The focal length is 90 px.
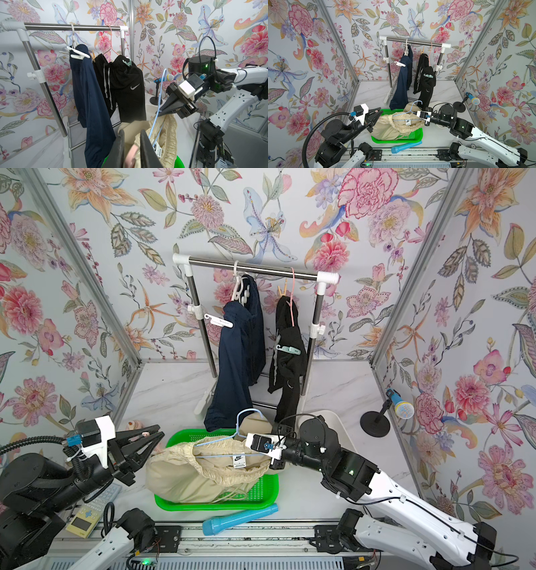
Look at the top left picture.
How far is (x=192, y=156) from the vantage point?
473mm

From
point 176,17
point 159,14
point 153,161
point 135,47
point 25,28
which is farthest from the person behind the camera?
point 135,47

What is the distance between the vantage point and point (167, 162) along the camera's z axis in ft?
0.90

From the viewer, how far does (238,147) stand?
1.646ft

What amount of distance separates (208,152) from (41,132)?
3.139ft

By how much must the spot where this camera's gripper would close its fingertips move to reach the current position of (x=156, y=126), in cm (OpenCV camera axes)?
(7.9, 8.6, 21.3)

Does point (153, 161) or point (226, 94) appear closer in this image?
point (153, 161)

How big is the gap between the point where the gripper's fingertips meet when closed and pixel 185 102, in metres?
0.23

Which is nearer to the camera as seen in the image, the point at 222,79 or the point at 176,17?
the point at 222,79

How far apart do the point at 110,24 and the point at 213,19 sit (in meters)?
0.72

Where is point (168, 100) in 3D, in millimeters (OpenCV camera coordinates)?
(107, 54, 283)

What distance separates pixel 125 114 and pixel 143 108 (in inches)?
7.29

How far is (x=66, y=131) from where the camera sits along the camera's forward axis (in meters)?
0.51

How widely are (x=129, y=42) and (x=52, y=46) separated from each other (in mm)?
648

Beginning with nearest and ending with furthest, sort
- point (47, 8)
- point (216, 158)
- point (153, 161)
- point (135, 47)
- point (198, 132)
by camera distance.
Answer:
1. point (153, 161)
2. point (216, 158)
3. point (47, 8)
4. point (198, 132)
5. point (135, 47)

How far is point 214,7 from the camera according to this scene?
55.8 centimetres

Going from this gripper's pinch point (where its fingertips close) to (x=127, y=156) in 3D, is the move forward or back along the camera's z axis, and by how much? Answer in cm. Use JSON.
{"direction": "back", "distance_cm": 3.2}

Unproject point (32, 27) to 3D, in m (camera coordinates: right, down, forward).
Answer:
(-0.353, -0.179, 0.331)

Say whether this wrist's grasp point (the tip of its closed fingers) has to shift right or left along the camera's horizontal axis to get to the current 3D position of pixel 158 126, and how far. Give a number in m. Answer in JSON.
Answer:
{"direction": "right", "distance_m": 0.087}

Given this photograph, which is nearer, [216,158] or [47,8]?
[216,158]

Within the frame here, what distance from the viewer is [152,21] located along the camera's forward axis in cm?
81.4

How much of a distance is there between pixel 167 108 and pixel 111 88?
372 millimetres

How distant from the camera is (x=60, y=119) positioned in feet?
1.51

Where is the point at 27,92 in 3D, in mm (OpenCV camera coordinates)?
(-565, 56, 502)

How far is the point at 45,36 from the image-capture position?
508 mm

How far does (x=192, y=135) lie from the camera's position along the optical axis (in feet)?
1.88

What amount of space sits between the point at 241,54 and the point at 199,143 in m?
0.54
